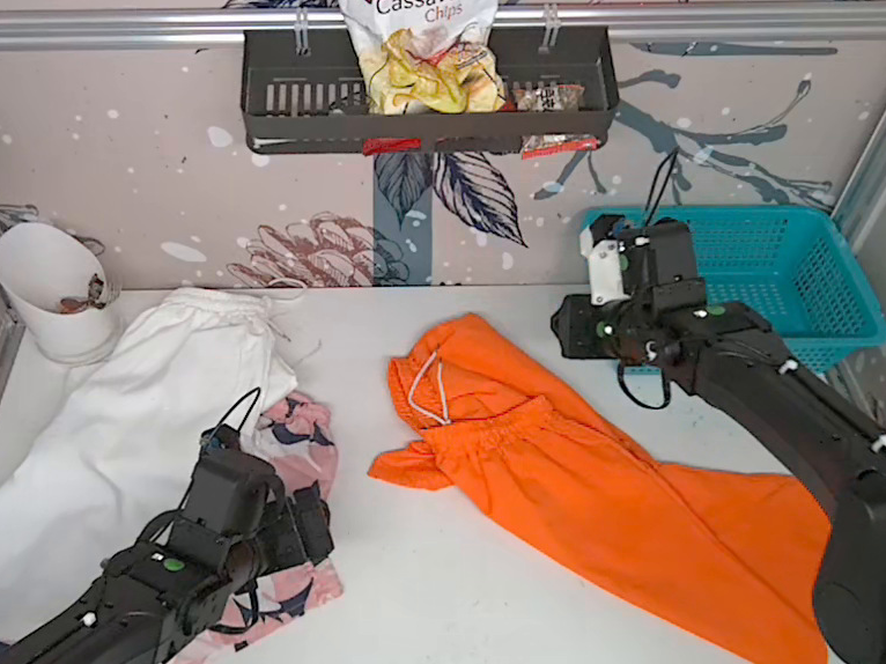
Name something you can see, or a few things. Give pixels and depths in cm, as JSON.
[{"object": "white ceramic cup", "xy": [59, 288], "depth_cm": 113.2}, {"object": "small snack packet", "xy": [532, 96], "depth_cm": 92.4}]
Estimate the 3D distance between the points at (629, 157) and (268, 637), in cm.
77.5
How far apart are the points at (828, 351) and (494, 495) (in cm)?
55.3
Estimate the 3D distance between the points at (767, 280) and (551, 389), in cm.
41.7
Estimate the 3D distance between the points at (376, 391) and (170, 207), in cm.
39.3
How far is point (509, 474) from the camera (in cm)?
99.9
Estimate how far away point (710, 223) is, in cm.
120.8
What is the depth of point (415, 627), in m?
0.913
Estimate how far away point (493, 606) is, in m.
0.934
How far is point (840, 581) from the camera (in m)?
0.529
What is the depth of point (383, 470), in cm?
103.4
